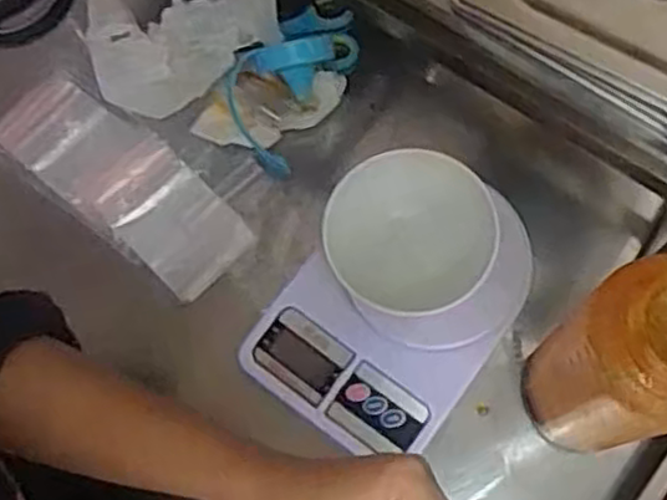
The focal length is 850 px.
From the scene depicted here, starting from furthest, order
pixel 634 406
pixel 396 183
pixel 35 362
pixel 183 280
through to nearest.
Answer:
pixel 183 280 → pixel 396 183 → pixel 35 362 → pixel 634 406

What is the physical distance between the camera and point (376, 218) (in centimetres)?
55.2

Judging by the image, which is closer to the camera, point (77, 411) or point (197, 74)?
point (77, 411)

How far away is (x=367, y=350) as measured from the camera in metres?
0.56

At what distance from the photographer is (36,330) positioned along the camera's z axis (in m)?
0.45

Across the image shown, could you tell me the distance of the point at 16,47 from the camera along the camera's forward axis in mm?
700

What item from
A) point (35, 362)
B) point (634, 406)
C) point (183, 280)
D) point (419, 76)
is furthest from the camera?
point (419, 76)

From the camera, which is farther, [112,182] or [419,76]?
[419,76]

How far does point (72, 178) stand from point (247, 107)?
0.14 metres

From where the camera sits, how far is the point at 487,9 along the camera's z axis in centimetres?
39.5

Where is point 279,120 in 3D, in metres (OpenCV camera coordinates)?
(-0.038, -0.093, 0.621)

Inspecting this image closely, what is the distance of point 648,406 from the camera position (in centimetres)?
38.6

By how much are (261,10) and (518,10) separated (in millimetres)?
278

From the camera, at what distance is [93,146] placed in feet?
2.13

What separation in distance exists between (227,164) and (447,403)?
0.24 metres

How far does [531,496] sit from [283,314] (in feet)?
0.76

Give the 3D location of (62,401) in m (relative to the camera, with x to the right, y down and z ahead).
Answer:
(-0.129, 0.073, 0.420)

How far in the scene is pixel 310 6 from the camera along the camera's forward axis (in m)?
0.66

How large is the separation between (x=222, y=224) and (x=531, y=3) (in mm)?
305

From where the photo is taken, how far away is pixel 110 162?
0.64 m

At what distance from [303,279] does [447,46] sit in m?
0.20

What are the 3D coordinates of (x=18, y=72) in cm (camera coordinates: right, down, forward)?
(-24.3, -13.7, 68.8)

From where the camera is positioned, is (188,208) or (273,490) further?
(188,208)
